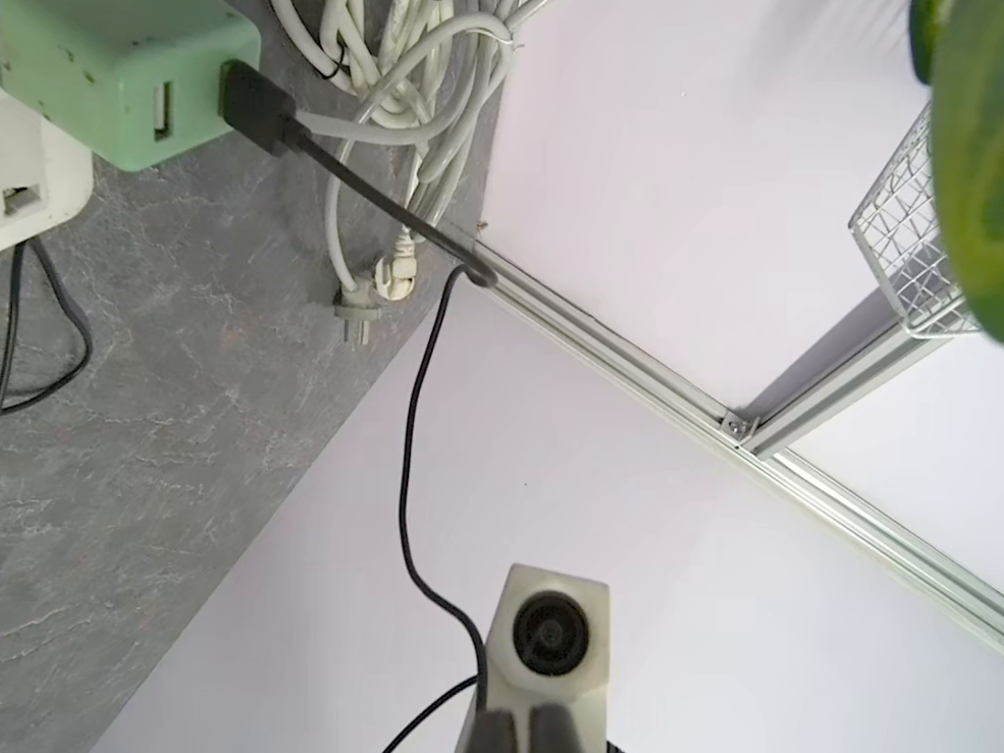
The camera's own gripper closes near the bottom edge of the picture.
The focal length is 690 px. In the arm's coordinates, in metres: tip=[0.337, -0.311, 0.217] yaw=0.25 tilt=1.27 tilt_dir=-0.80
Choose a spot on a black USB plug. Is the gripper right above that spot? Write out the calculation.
Black USB plug: pixel (257, 106)
Spot straight below the gripper: left of the image
Error right in the image: about 0.062 m
Error up in the image: about -0.043 m
Image right, in the arm's axes = (cos(yaw), sin(yaw)) = (cos(0.25), sin(0.25)) = (0.969, 0.247)
Image up, in the arm's axes = (-sin(yaw), cos(yaw)) = (-0.247, 0.969)
Move = error right * image right + error up * image up = 0.062 * (0.969, 0.247) + (-0.043) * (-0.247, 0.969) = (0.071, -0.026) m
Target = tip + move = (0.337, -0.311) + (0.071, -0.026) = (0.408, -0.337) m
Length of the move = sqrt(0.071^2 + (-0.026)^2) = 0.076 m
Lined up (within 0.02 m)? 0.076 >= 0.02, so no
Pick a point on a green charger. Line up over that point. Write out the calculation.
Green charger: pixel (108, 36)
Spot straight below the gripper: left of the image
Error right in the image: about 0.054 m
Error up in the image: about -0.022 m
Image right, in the arm's axes = (cos(yaw), sin(yaw)) = (cos(0.25), sin(0.25)) = (0.969, 0.247)
Image up, in the arm's axes = (-sin(yaw), cos(yaw)) = (-0.247, 0.969)
Move = error right * image right + error up * image up = 0.054 * (0.969, 0.247) + (-0.022) * (-0.247, 0.969) = (0.058, -0.008) m
Target = tip + move = (0.337, -0.311) + (0.058, -0.008) = (0.395, -0.319) m
Length of the move = sqrt(0.058^2 + (-0.008)^2) = 0.059 m
Lined up to begin with (within 0.02 m)? 0.059 >= 0.02, so no
